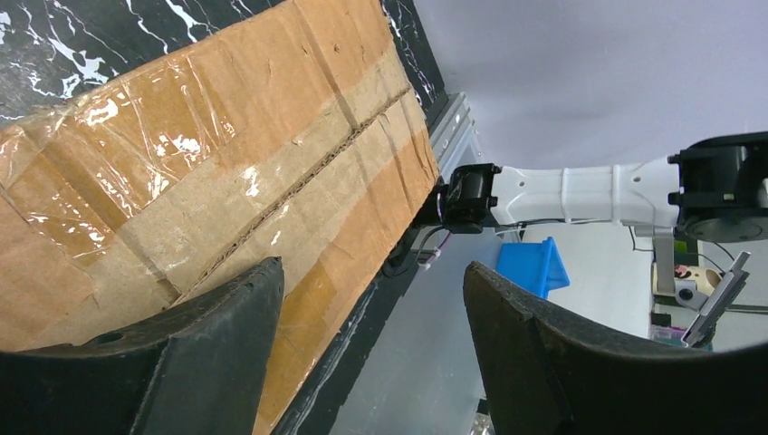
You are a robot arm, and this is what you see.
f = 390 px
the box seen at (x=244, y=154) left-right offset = 2 in left.
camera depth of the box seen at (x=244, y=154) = 6 in.
